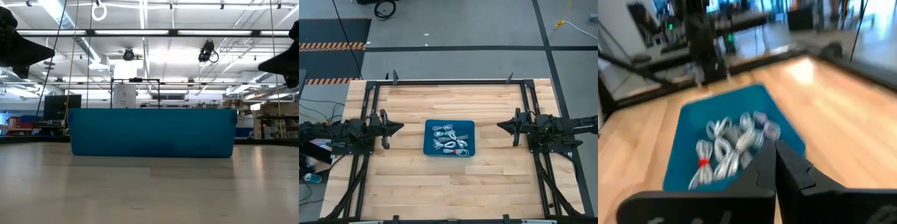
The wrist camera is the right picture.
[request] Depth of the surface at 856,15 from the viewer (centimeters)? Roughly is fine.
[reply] 413 centimeters
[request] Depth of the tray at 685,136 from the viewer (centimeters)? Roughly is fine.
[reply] 39 centimeters
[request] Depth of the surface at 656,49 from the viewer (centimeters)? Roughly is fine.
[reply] 118 centimeters
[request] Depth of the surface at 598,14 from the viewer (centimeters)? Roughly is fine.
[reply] 458 centimeters
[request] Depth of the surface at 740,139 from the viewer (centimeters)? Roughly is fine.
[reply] 37 centimeters
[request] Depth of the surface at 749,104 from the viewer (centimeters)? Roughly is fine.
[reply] 46 centimeters
